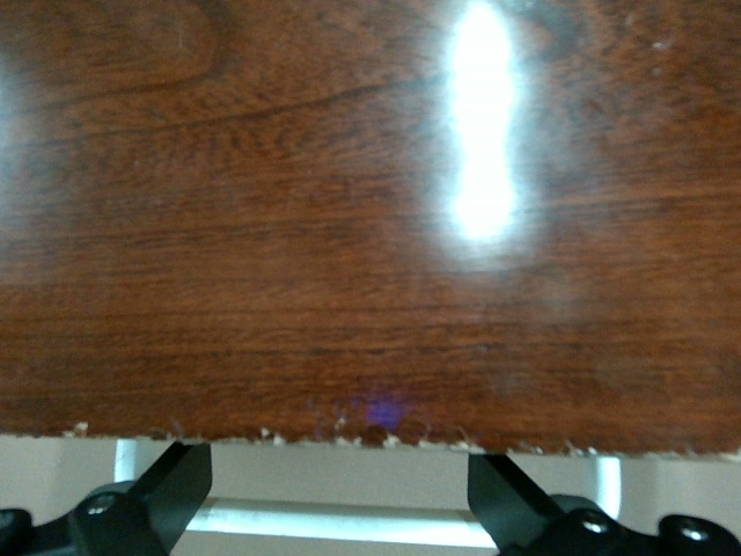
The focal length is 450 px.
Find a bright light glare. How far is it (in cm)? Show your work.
Pixel: (482, 80)
Endpoints: (455, 121), (508, 120)
Size in the image = sqrt((508 - 455)^2 + (121 - 120)^2) = 53 px
Real size: about 1.3 cm
Depth = focal length * real size / size in the image = 450 * 1.3 / 53 = 11.0 cm
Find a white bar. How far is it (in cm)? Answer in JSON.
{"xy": [438, 527], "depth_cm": 14.3}
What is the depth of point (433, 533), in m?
0.14
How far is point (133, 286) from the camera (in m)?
0.10
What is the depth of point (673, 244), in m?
0.10
